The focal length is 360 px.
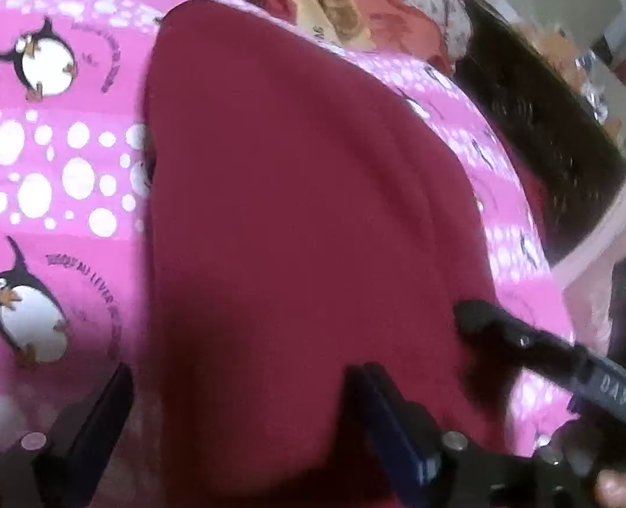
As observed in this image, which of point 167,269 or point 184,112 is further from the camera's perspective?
point 184,112

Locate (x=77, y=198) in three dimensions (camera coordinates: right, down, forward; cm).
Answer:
(-10.7, -2.8, 14.0)

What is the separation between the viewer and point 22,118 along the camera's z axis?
12.8 centimetres

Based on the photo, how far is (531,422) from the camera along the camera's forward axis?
27.4 centimetres

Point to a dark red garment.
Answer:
(286, 240)

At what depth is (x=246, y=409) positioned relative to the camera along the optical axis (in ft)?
0.349

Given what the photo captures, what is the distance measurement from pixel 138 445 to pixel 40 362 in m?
0.055

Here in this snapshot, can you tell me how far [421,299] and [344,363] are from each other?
54 millimetres

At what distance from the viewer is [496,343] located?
0.162m

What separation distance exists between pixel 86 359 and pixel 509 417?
317mm

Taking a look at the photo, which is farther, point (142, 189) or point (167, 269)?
point (142, 189)

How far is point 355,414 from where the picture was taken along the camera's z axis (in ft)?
0.376

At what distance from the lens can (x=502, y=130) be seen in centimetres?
102.8

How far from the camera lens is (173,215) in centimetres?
13.0

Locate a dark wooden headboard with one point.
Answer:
[544,129]

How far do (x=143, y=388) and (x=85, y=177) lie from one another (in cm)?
10.2

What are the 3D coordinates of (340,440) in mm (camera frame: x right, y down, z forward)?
(11, 62, 111)

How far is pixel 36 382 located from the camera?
0.108m
